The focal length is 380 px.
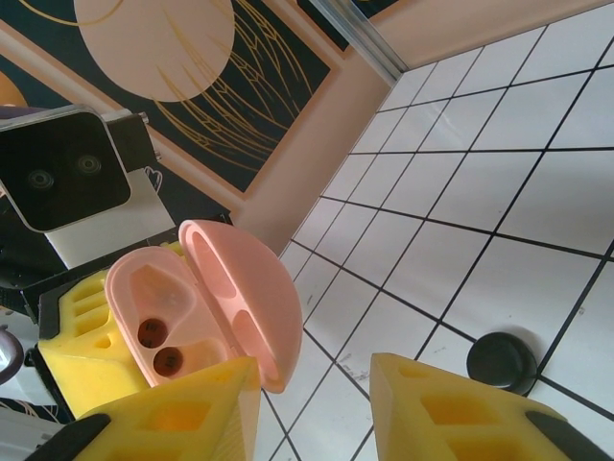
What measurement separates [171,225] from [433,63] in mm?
638

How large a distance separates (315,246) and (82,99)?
45.3 centimetres

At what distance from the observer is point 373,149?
0.667 metres

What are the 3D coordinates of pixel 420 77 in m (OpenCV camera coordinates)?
(0.206, -0.283, 0.680)

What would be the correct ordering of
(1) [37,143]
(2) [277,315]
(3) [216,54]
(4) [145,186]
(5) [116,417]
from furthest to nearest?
1. (3) [216,54]
2. (4) [145,186]
3. (1) [37,143]
4. (2) [277,315]
5. (5) [116,417]

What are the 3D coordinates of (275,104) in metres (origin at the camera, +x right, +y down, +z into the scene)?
(-0.060, -0.254, 0.738)

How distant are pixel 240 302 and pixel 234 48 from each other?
0.711m

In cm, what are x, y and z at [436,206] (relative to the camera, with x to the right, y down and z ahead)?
(15.6, -3.4, 45.6)

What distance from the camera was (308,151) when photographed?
0.775m

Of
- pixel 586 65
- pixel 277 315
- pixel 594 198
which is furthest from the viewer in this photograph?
pixel 586 65

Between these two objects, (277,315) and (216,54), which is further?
(216,54)

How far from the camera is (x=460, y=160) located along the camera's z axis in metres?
0.467

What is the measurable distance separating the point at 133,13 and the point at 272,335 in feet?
2.361

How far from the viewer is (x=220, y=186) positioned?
0.725 meters

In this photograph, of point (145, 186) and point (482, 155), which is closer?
point (145, 186)

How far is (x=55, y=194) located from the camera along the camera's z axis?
149 mm

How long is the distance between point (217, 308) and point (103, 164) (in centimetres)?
9.4

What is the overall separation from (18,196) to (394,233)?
411 millimetres

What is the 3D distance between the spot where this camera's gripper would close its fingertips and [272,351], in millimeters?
15

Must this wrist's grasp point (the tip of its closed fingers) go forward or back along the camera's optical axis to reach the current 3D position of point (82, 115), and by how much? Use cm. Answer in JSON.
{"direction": "forward", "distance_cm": 5.2}

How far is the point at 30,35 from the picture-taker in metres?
0.577

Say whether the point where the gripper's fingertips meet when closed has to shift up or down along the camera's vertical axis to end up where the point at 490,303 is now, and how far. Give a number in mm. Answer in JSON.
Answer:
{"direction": "down", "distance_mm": 26}

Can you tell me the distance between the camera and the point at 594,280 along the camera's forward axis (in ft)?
0.897

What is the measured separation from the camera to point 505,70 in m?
0.497

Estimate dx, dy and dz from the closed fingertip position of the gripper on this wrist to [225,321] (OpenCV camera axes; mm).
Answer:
(-23, -12, 6)

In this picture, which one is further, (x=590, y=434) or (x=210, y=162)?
(x=210, y=162)

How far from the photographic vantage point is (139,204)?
0.179m
